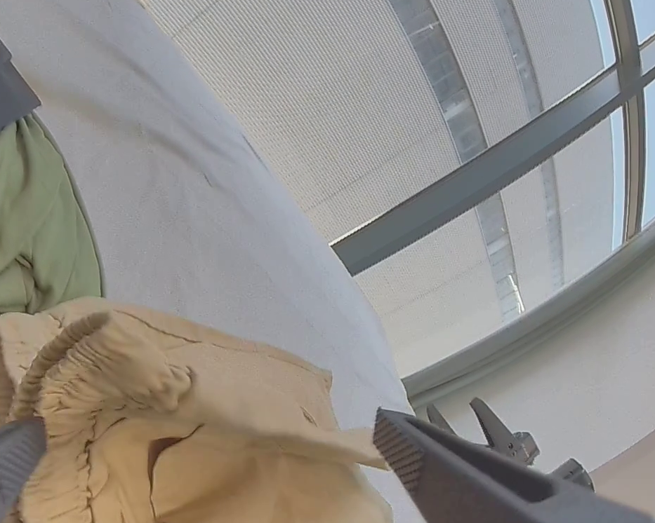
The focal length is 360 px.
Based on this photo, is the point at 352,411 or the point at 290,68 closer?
the point at 352,411

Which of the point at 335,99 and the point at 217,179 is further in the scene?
the point at 335,99

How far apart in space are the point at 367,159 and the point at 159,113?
3.532 ft

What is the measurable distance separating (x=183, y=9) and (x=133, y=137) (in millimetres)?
865

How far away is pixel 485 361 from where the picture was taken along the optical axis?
6.671 feet

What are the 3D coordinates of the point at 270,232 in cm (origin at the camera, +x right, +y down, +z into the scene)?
(-10.4, -5.4, 67.8)

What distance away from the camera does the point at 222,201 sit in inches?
20.05

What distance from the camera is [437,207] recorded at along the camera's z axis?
1.513 m

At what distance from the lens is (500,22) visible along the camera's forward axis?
3.947 ft

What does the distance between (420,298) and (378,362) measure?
82.1 centimetres

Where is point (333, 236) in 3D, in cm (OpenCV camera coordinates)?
(3.0, -10.8, 162.7)

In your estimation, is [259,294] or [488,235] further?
[488,235]

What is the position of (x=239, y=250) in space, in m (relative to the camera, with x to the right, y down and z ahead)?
(-0.114, -0.014, 0.474)

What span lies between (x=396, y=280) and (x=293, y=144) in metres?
0.799

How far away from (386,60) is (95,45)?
3.492 ft

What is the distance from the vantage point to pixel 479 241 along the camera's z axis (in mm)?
1726

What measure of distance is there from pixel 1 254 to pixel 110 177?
16.8 cm

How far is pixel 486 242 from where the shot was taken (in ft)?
5.728

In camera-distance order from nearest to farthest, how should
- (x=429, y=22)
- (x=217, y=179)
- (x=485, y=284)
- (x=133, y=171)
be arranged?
(x=133, y=171) < (x=217, y=179) < (x=429, y=22) < (x=485, y=284)

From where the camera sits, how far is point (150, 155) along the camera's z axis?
1.161 feet

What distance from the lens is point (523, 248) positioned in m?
1.836

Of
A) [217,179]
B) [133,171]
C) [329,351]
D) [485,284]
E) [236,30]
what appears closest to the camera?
[133,171]

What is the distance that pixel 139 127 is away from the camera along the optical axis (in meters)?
0.352
